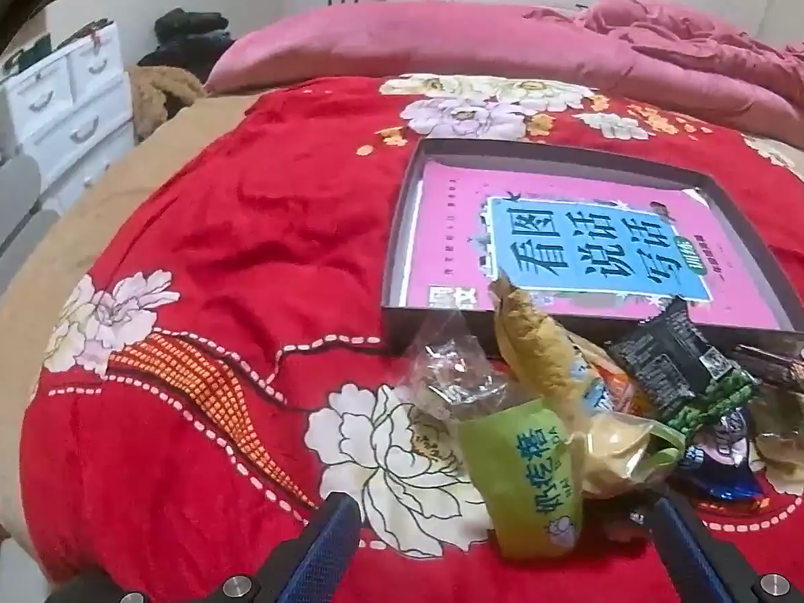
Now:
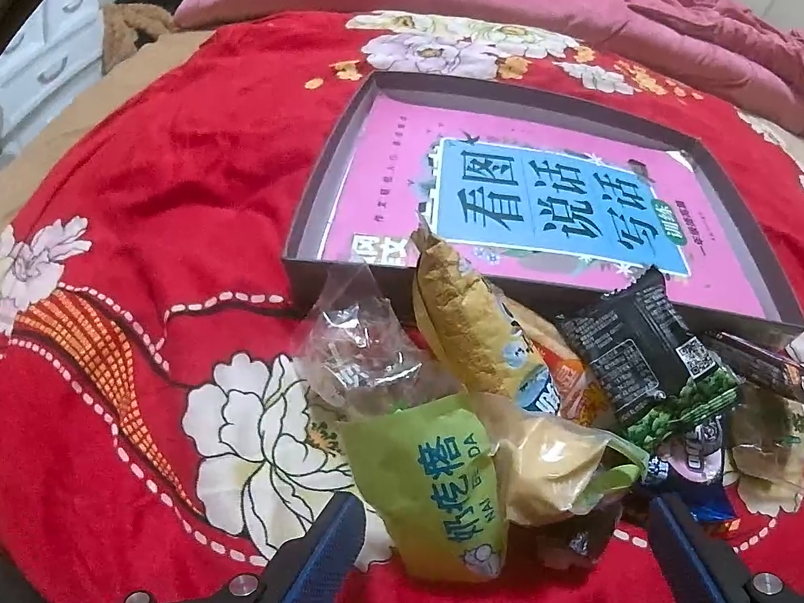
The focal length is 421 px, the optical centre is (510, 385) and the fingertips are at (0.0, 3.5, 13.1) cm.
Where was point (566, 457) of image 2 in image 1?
[624, 439]
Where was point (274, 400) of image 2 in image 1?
[381, 420]
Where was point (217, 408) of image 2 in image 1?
[335, 426]
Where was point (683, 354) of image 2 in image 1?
[705, 361]
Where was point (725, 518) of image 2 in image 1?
[756, 496]
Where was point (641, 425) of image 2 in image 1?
[678, 419]
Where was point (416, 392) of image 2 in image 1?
[507, 402]
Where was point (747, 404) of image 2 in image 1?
[766, 401]
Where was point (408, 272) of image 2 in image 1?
[488, 314]
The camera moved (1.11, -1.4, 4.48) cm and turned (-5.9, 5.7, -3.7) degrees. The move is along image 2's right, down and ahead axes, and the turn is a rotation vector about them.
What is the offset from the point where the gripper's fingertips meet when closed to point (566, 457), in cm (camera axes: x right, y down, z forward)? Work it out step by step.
Match in image 1: (624, 439)
Lens distortion: small
With the camera's turn undone = (624, 439) rotated by (5.9, -5.7, 3.7) degrees = (577, 400)
Parallax in y = 400 - 457 = -57 px
Pixels from centre = 400 - 385 = 15 px
Depth = (focal length × move down - pixels from centre × move ahead) / parallax = (421 × (-1.4) - 15 × 4.48) / (-57) = (-589.4 - 67.2) / (-57) = -656.6 / (-57) = 11.5 cm
Right of the camera = (x - centre x) × depth / focal length = (566 - 510) × 11.5 / 421 = 1.5 cm
Down from the camera = (y - centre y) × depth / focal length = (457 - 385) × 11.5 / 421 = 2.0 cm
From the fingertips = (right, down, depth) - fingertips = (1.5, 2.0, 11.5) - (0.0, 3.5, 13.1) = (1.5, -1.5, -1.6) cm
Between the fingers? no
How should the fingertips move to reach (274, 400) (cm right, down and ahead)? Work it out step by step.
Match in image 1: (381, 420)
Lens distortion: too large to triangulate
Depth ≈ 15.1 cm
Right of the camera ≈ -9.6 cm
Down from the camera ≈ 0.6 cm
From the fingertips = (right, down, depth) - fingertips = (-9.6, 0.6, 15.1) - (0.0, 3.5, 13.1) = (-9.6, -2.9, 2.0) cm
Between the fingers? no
